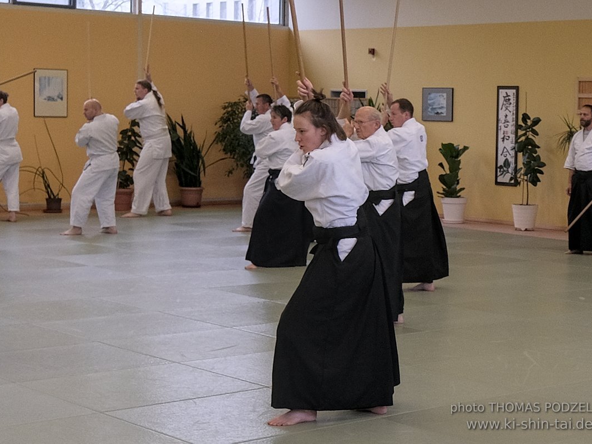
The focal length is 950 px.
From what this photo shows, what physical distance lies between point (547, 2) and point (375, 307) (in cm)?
902

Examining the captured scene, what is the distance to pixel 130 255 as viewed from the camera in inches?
355

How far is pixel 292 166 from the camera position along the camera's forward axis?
4.06 m

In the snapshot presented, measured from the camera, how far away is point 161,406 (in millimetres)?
4184

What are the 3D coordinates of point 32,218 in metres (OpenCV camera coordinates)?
(-3.35, -0.05, 12.12)

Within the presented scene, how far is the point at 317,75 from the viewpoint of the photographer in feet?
50.1

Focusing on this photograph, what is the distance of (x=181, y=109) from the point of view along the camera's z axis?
14.5 m

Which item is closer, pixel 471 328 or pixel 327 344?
pixel 327 344

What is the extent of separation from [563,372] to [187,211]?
923 centimetres

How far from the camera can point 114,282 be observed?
7533 mm

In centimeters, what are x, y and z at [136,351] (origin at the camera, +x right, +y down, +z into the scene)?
(-88, 71, 523)

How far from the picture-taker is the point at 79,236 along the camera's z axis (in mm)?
10469

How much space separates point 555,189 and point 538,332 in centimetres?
649

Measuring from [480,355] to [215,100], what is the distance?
10.1 metres

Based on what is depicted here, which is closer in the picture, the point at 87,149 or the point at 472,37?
the point at 87,149

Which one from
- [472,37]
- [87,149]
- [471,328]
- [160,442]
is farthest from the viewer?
[472,37]

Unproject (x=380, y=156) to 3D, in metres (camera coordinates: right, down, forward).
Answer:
(0.49, -0.38, 5.54)

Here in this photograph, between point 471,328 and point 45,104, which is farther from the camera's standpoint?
point 45,104

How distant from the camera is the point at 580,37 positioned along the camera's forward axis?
1169cm

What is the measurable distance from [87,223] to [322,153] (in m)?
8.21

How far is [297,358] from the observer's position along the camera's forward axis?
3.93 m

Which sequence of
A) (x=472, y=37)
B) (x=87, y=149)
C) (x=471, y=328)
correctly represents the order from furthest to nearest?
(x=472, y=37), (x=87, y=149), (x=471, y=328)

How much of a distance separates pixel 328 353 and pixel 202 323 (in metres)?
2.21
